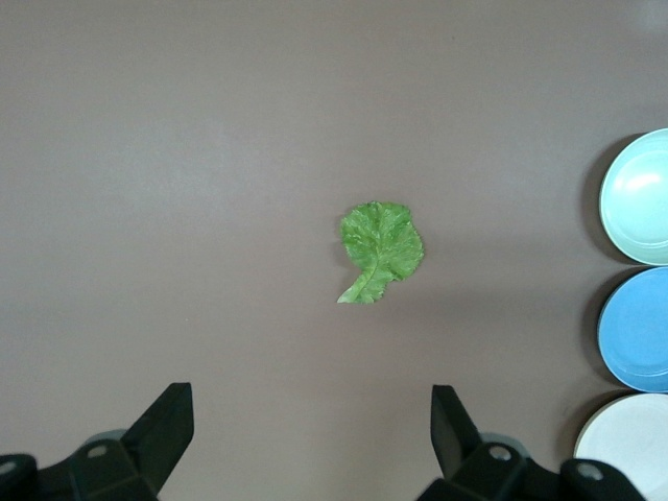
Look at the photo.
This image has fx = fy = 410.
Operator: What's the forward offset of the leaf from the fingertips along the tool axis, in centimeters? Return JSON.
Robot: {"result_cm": 43.7}
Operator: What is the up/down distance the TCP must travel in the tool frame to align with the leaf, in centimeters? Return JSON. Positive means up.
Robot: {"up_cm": 5.4}
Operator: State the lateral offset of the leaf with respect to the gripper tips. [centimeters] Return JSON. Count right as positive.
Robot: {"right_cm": 7.1}
